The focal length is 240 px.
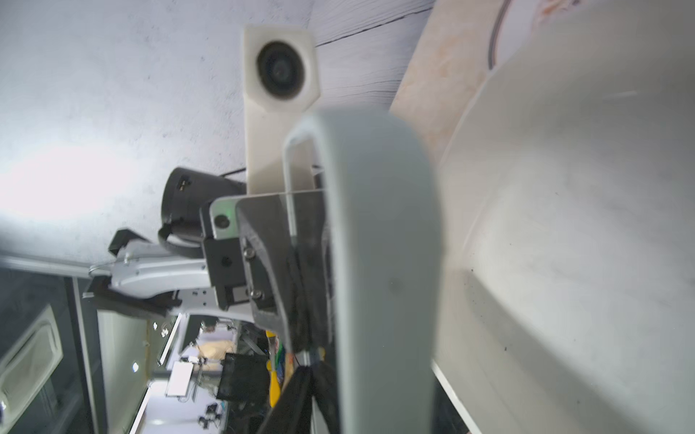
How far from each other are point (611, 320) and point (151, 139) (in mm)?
856

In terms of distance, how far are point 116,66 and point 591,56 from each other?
2.627ft

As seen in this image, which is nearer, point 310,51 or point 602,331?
point 310,51

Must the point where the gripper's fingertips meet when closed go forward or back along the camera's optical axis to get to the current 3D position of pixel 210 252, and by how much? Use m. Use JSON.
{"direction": "forward", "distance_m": 0.056}

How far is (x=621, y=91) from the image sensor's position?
0.194 metres

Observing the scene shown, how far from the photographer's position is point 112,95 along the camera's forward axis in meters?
0.560

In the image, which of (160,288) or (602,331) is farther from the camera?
(160,288)

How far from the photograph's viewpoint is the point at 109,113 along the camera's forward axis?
1.885 feet

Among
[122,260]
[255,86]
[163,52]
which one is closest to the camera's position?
[255,86]

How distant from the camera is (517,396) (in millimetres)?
198

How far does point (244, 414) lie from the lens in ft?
0.218

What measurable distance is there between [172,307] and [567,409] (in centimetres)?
50.0

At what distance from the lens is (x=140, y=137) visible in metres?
0.611

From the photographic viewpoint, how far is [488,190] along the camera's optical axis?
0.872 feet

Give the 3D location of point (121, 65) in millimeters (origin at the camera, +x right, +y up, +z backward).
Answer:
(-491, 333, -537)

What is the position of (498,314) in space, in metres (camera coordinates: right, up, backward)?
(0.158, -0.083, -0.247)

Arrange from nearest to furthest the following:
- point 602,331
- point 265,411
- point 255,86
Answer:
point 265,411
point 255,86
point 602,331

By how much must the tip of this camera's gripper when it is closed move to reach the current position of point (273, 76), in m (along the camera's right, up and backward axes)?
(-0.038, 0.127, -0.037)

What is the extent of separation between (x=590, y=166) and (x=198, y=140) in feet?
2.459

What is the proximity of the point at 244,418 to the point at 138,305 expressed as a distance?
42.8cm

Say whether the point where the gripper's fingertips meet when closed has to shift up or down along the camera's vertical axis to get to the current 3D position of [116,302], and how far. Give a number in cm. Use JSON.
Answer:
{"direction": "down", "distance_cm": 5.4}

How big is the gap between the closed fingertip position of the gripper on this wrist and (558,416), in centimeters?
20.5

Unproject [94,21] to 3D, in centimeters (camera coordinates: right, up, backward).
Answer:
(-51.4, 39.6, -50.3)

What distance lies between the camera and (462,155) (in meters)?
0.249

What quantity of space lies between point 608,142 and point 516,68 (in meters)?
0.092

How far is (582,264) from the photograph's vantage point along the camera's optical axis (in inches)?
7.74

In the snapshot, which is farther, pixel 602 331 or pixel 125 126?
pixel 125 126
